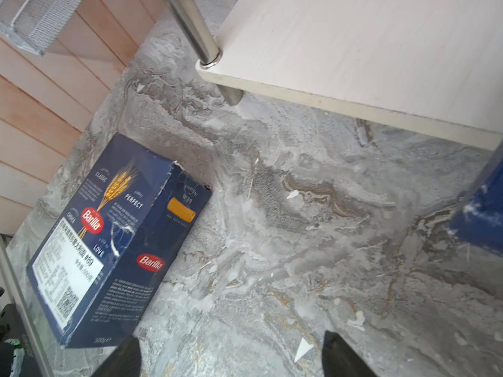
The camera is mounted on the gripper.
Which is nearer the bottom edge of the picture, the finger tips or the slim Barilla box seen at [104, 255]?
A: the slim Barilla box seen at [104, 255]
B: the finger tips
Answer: B: the finger tips
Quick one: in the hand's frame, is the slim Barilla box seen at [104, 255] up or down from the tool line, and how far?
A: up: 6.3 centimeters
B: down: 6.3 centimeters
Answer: B: down: 6.3 centimeters
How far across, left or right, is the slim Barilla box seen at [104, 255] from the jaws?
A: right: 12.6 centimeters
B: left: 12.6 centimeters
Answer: B: left: 12.6 centimeters
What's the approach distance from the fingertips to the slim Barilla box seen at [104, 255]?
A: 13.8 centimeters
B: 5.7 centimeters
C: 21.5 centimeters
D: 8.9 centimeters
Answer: A: 13.8 centimeters
